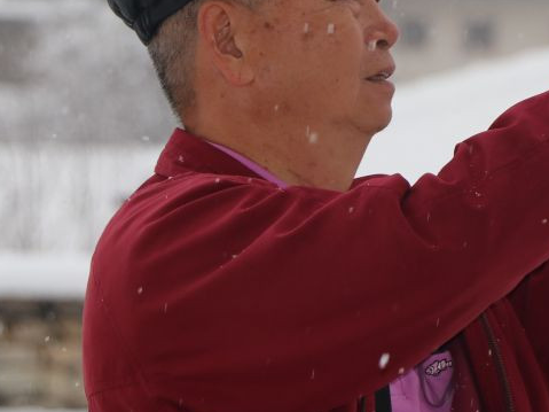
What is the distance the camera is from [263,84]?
1560mm

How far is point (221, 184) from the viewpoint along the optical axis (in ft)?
4.76

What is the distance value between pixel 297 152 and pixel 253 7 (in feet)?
0.46

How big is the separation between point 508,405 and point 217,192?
353mm

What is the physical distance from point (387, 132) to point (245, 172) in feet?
35.8

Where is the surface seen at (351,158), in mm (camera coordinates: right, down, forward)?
(71, -44, 1583)

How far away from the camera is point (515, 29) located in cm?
3555

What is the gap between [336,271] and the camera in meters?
1.32

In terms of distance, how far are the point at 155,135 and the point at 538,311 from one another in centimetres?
2839

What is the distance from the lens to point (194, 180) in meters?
1.47

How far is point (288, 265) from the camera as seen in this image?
1.34 m

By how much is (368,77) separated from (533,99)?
0.25 metres

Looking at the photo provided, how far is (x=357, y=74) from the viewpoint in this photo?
154cm

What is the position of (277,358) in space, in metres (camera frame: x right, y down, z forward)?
(0.00, 0.12, 1.34)

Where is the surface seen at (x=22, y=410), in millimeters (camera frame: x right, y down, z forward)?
(-1152, 935, 7969)

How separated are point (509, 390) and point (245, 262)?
0.35 metres

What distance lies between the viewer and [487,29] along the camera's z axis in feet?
115

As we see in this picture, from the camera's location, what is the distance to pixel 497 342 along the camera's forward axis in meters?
1.61
